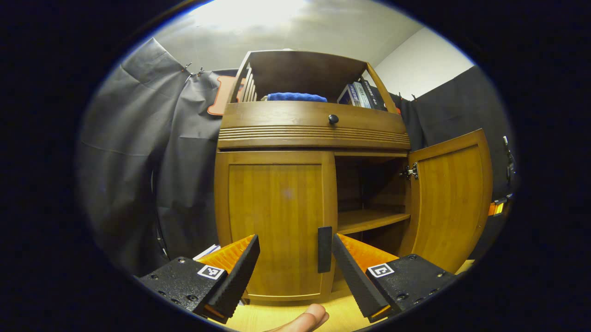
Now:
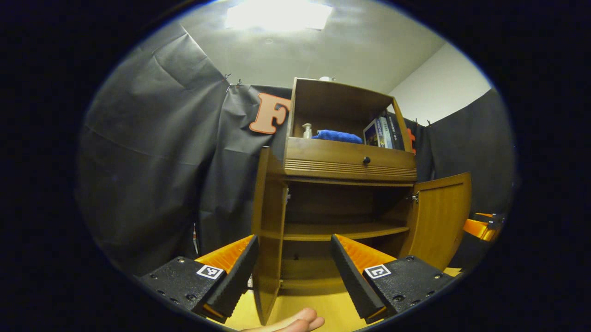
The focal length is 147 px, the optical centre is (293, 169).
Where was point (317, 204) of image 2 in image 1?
hidden
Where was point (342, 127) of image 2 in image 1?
hidden
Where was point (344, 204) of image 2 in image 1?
hidden
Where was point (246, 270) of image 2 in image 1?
on the gripper
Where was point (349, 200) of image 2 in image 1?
hidden
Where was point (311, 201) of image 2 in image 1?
hidden
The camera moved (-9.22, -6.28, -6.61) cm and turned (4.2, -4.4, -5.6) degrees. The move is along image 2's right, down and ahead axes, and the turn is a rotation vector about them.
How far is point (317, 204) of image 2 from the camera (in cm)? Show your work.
Match in image 1: hidden, so can't triangulate
Depth: about 73.8 cm
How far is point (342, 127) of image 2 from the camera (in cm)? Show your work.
Match in image 1: hidden, so can't triangulate
Depth: about 83.0 cm
